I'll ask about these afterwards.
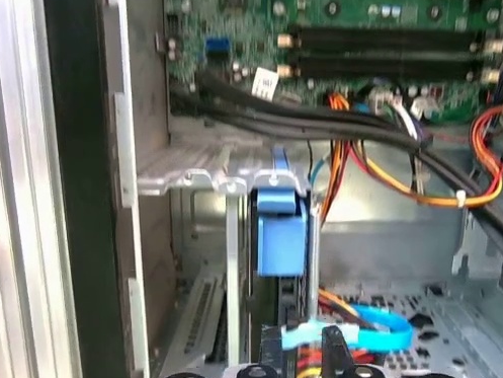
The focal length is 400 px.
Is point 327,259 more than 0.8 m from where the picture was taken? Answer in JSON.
{"value": false}
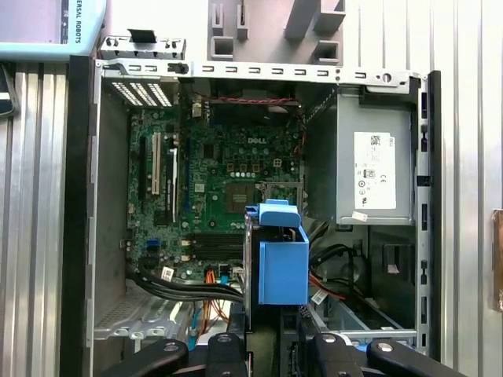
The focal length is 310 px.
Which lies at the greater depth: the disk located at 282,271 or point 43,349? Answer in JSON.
{"value": "point 43,349"}
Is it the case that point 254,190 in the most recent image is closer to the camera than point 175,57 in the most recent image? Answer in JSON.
{"value": false}
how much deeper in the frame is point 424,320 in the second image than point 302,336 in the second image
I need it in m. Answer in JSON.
{"value_m": 0.186}
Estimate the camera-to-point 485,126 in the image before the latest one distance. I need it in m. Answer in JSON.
{"value_m": 0.285}
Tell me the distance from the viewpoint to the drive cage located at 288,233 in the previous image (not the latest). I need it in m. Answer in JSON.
{"value_m": 0.178}
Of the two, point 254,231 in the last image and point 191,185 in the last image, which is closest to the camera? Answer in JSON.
{"value": "point 254,231 in the last image"}
